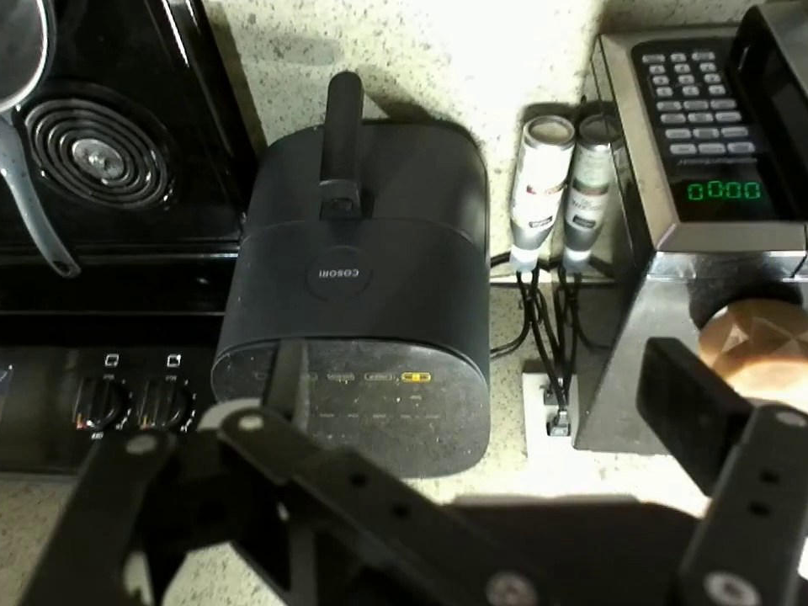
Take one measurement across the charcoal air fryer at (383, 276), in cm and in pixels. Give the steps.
True size ≈ 23.8 cm
Edges: (241, 244), (489, 300)
Size in pixels = √((489 - 241)² + (300 - 244)²) = 254 px
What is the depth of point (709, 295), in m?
0.41
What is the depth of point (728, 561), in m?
0.07
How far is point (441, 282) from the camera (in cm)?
51.8
